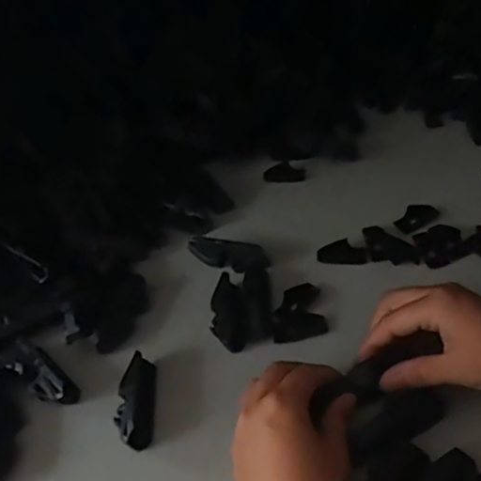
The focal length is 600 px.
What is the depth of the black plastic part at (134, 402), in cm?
42.0
